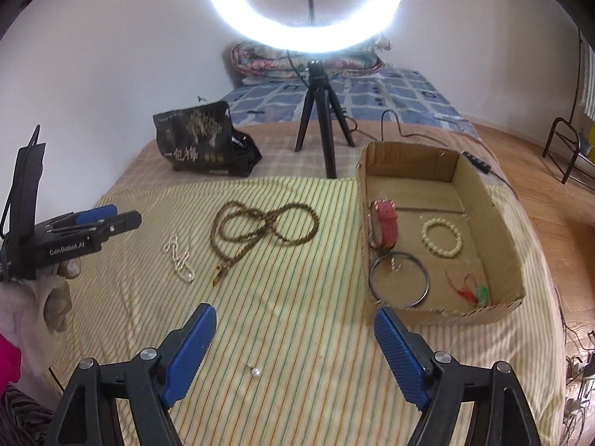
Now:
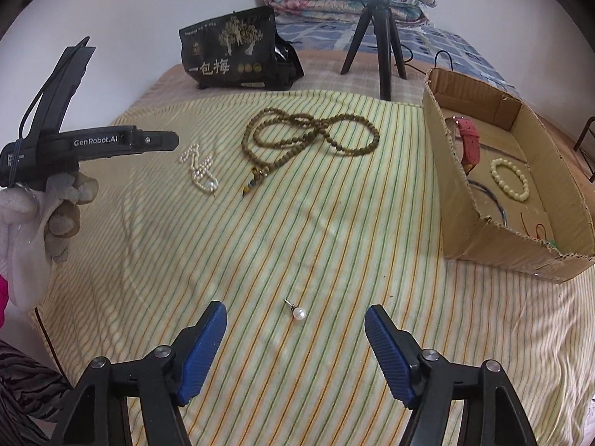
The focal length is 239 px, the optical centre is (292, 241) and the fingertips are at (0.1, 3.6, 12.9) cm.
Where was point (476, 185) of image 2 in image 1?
[402, 255]
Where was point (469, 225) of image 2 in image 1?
[370, 306]
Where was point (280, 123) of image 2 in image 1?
[239, 216]
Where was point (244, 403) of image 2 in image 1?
[224, 433]
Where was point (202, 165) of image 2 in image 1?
[181, 257]
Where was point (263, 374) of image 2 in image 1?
[235, 412]
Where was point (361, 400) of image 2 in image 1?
[304, 429]
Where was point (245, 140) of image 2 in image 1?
[213, 234]
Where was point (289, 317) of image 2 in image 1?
[249, 374]
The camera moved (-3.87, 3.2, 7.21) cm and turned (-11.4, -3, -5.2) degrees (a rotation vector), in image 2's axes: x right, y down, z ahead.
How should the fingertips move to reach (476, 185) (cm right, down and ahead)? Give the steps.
Match in image 1: (402, 255)
Lens distortion: too large to triangulate
Depth ≈ 17.9 cm
Right of the camera ≈ 18.2 cm
Down from the camera ≈ -5.5 cm
Offset = (right, down, depth) - fingertips = (18.2, -5.5, 17.9) - (0.1, 3.6, 12.9) = (18.1, -9.1, 5.0) cm
Is that point where the fingertips would close? no
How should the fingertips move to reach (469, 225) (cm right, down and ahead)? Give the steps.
Match in image 1: (370, 306)
Lens distortion: too large to triangulate
Depth ≈ 11.8 cm
Right of the camera ≈ 10.9 cm
Down from the camera ≈ -1.0 cm
Offset = (right, down, depth) - fingertips = (10.9, -1.0, 11.8) - (0.1, 3.6, 12.9) = (10.8, -4.6, -1.1) cm
Is that point where the fingertips would close? no
